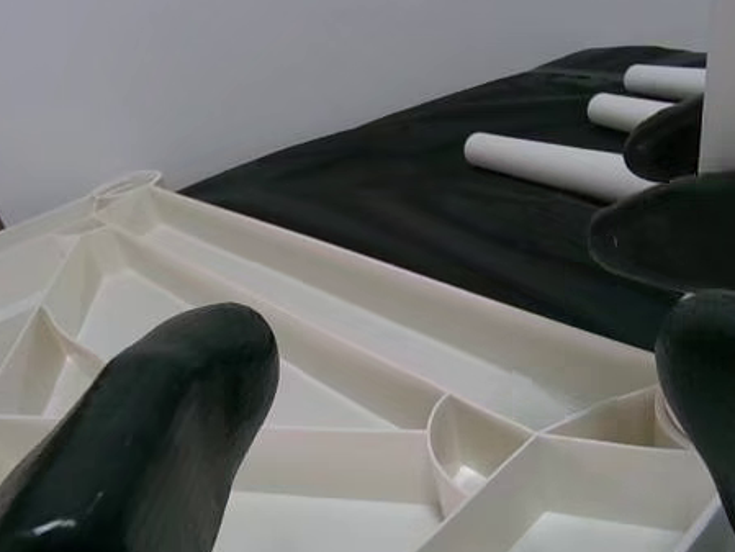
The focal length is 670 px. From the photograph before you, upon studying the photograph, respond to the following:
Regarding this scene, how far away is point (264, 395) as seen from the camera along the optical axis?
9.9cm

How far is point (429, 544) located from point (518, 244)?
8.30 inches

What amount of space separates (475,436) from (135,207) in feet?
1.214

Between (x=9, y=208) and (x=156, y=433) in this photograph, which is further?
(x=9, y=208)

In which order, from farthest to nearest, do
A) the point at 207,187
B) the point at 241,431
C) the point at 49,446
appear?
1. the point at 207,187
2. the point at 241,431
3. the point at 49,446

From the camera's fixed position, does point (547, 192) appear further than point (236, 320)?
Yes

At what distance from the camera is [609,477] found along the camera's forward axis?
0.182 metres

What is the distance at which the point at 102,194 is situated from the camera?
524mm

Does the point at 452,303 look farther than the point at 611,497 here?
Yes

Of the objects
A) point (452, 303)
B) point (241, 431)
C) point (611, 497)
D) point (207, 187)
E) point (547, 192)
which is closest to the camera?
point (241, 431)

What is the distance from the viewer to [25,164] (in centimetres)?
51.3

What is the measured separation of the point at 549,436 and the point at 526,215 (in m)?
0.222

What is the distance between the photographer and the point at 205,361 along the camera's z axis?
0.079 metres

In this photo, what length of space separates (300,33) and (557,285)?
0.397m

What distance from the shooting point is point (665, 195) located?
0.399 feet

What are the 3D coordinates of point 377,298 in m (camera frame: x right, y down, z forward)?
(0.005, 0.011, 0.314)

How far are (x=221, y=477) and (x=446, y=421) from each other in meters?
0.151

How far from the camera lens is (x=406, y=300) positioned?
0.296 meters

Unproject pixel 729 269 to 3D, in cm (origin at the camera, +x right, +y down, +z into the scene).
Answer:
(6.4, -0.1, 11.2)

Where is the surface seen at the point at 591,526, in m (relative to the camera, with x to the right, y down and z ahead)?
(0.064, 0.072, 0.183)

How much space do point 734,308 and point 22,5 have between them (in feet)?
1.786

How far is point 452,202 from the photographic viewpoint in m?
0.438

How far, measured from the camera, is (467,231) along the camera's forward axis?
0.393m
